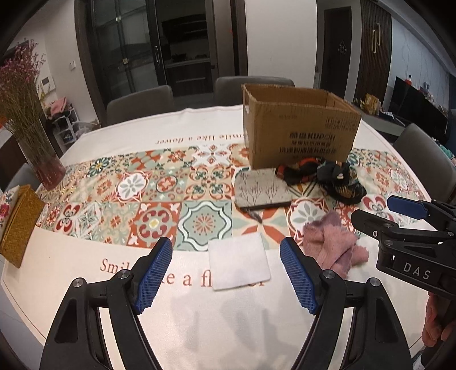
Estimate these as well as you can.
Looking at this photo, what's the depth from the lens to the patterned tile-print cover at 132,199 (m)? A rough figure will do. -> 0.33 m.
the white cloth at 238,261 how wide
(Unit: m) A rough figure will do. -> 0.08 m.
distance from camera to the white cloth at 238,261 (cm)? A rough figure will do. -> 23 cm.
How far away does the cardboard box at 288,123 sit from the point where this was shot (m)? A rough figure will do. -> 0.27 m.
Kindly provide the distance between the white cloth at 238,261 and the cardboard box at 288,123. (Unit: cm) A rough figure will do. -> 24 cm.
